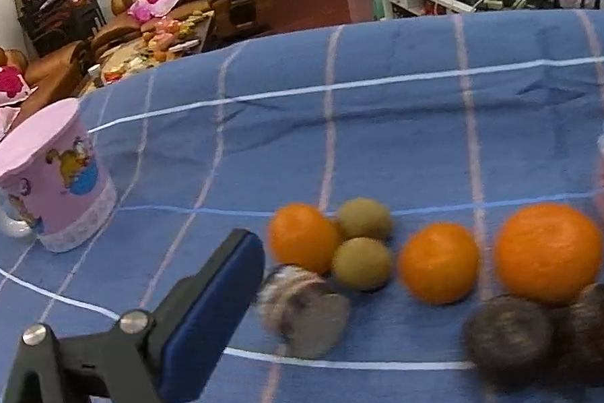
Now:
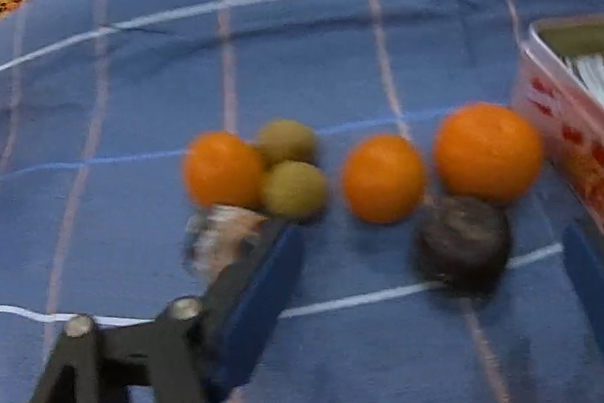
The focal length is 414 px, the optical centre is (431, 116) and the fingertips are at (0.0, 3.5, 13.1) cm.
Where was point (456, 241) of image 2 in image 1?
[496, 339]
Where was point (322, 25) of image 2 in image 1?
[415, 112]
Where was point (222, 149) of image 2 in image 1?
[302, 218]
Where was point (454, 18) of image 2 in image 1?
[543, 107]
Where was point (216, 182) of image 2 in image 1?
[292, 245]
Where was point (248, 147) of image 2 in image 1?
[325, 219]
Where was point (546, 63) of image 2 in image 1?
out of view
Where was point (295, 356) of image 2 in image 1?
[315, 402]
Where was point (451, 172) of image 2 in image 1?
[505, 271]
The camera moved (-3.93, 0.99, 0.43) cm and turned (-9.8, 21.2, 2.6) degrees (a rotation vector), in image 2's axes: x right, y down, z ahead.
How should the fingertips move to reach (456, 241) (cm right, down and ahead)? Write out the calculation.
Match in image 1: (496, 339)
Lens distortion: large, but it has little effect on this depth
Corrected for the turn = (496, 339) rotated by (9.8, -21.2, -2.6) degrees = (349, 256)
Disparity in x = 349 − 456 = -107 px
Pixels from centre = 349 − 431 = -82 px
Depth = (focal length × move right − pixels from centre × move ahead) ÷ disparity = (414 × (-3.93) − (-82) × 0.43) ÷ (-107) = (-1627.02 − (-35.26)) ÷ (-107) = -1591.76 ÷ (-107) = 14.9 cm
Right of the camera ≈ 1.0 cm
Down from the camera ≈ 4.7 cm
From the fingertips = (right, down, depth) − fingertips = (1.0, 4.7, 14.9) − (0.0, 3.5, 13.1) = (1.0, 1.2, 1.8) cm
Between the fingers? maybe
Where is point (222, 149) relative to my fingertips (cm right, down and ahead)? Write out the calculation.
Match in image 1: (302, 218)
Lens distortion: too large to triangulate
Depth ≈ 15.2 cm
Right of the camera ≈ -8.5 cm
Down from the camera ≈ 1.4 cm
From the fingertips = (right, down, depth) − fingertips = (-8.5, 1.4, 15.2) − (0.0, 3.5, 13.1) = (-8.5, -2.1, 2.1) cm
Between the fingers? no
